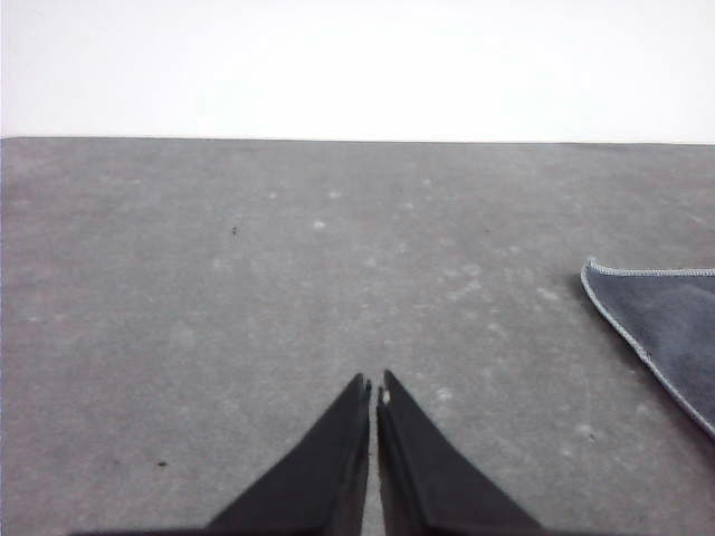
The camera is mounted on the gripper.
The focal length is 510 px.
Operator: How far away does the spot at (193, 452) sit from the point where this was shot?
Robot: around 25.6 cm
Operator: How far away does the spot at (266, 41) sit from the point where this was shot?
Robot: around 64.0 cm
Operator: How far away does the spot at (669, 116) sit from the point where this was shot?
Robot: around 75.4 cm
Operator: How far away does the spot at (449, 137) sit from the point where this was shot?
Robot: around 73.5 cm
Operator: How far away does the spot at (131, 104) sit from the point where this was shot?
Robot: around 66.3 cm
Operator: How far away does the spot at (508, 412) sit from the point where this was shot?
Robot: around 28.9 cm
